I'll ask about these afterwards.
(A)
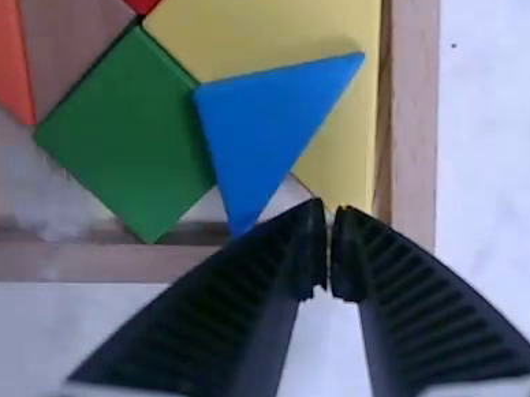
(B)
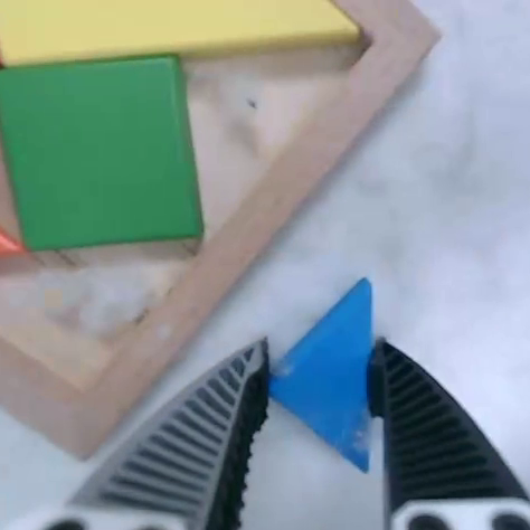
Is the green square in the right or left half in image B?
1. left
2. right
1.
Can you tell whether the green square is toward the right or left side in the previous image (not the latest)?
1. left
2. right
1.
